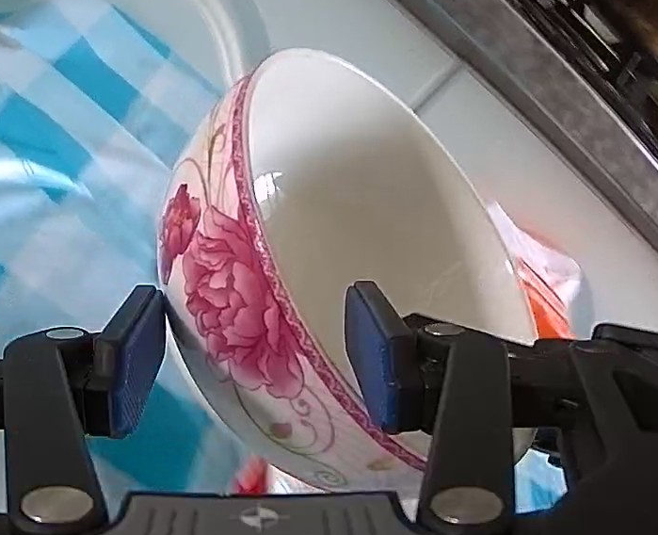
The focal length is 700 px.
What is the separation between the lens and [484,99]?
0.51 m

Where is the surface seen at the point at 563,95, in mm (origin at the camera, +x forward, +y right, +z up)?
(481, 173, 119)

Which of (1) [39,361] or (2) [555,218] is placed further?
(2) [555,218]

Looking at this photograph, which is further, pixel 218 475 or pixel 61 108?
pixel 61 108

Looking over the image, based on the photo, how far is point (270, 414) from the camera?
5.04 inches

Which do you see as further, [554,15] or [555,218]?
[554,15]

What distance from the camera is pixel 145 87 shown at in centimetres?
43.1

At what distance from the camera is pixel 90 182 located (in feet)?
1.10

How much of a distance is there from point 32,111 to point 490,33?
1.002 feet

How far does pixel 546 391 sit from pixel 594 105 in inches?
17.45

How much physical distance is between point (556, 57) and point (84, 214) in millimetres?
337

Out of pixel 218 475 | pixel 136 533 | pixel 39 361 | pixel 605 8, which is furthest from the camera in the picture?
pixel 605 8

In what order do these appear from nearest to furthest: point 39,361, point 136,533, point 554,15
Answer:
1. point 136,533
2. point 39,361
3. point 554,15

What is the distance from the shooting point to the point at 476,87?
50.2 centimetres

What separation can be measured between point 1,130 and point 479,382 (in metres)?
0.28

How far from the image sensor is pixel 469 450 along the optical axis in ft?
0.25

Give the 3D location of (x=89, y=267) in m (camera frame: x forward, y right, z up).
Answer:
(0.304, -0.107, -0.002)

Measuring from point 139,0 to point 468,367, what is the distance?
17.55 inches

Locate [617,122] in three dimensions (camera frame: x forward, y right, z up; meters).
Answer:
(0.494, 0.221, 0.101)

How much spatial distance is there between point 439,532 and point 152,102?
0.40 metres

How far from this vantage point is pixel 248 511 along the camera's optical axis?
0.214ft

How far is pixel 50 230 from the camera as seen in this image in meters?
0.30

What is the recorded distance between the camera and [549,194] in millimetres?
557
